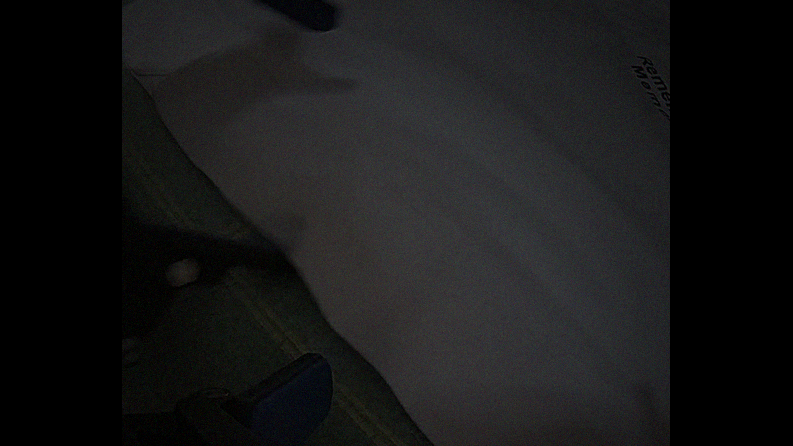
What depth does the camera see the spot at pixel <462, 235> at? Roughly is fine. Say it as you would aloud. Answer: two hundred millimetres
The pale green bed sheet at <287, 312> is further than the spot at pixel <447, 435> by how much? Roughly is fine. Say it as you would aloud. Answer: twenty-three millimetres
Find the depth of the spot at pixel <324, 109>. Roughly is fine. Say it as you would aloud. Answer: two hundred thirty-seven millimetres
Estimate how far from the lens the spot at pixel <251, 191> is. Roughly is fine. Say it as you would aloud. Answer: one hundred ninety-eight millimetres
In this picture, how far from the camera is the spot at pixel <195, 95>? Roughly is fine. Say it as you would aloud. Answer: two hundred twenty-nine millimetres
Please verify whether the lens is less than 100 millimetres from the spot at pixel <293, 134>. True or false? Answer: false
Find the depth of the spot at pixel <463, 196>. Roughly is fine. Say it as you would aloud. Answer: two hundred fourteen millimetres
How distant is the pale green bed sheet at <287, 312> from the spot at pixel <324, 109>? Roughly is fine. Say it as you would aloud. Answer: one hundred millimetres
